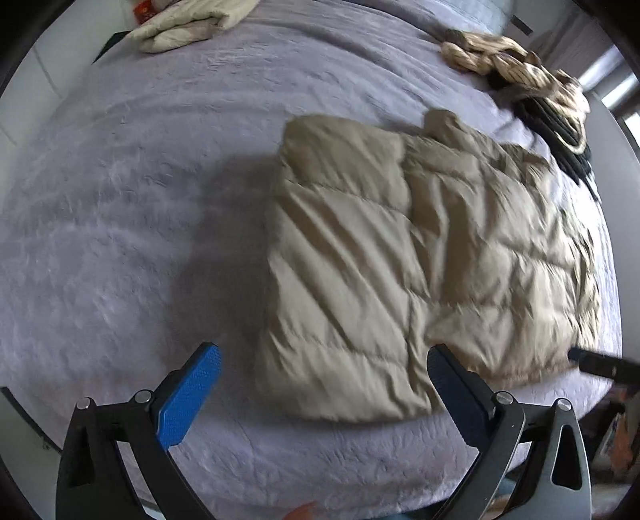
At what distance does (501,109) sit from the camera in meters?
0.410

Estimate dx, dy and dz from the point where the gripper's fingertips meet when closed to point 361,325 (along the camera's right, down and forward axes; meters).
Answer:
(0.027, 0.001, 0.034)

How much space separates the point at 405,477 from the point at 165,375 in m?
0.243

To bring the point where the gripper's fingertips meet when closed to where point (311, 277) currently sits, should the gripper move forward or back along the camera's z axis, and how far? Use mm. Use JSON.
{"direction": "forward", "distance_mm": 30}

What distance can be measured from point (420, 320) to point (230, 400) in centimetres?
17.0

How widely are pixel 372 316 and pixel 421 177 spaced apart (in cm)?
13.8

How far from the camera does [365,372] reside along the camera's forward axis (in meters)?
0.156

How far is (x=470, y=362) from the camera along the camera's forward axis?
0.175 meters

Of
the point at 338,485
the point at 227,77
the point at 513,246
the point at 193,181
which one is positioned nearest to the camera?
the point at 338,485

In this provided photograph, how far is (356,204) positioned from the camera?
0.610 ft

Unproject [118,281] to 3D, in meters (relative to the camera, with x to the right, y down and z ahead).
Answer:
(-0.211, 0.009, 0.192)

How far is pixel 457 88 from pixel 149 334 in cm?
70.6

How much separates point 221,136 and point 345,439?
35.6cm

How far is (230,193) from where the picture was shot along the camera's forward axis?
23.9 cm

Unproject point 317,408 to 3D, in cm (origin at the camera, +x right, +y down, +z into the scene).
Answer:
(-0.3, 8.8, 14.5)

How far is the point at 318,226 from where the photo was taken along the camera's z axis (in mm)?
171

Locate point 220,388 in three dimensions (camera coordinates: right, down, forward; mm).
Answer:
(-86, 98, 180)

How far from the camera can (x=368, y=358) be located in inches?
6.28

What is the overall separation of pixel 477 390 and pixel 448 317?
13.2 centimetres

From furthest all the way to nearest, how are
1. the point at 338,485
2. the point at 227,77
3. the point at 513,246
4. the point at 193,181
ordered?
the point at 227,77
the point at 193,181
the point at 513,246
the point at 338,485

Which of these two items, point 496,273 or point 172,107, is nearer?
point 496,273

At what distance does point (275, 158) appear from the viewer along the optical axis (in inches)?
10.16

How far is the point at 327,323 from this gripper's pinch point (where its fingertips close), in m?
0.027

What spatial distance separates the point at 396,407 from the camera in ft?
0.509

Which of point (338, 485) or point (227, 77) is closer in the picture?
point (338, 485)

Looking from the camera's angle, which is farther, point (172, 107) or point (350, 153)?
point (172, 107)

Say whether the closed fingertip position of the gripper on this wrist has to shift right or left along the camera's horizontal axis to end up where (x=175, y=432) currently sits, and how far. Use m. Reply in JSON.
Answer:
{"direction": "left", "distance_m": 0.049}
